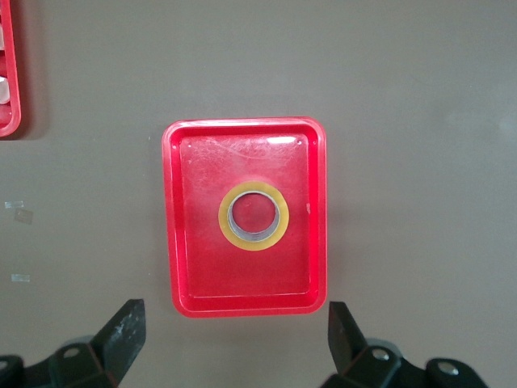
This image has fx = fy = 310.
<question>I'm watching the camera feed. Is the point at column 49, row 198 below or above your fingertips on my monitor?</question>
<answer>above</answer>
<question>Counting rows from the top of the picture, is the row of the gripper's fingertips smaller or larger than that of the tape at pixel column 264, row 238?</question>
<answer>larger</answer>
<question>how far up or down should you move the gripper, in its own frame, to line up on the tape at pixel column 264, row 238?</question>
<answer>down: 2.0 inches</answer>
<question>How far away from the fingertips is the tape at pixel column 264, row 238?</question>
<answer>13.4 inches</answer>
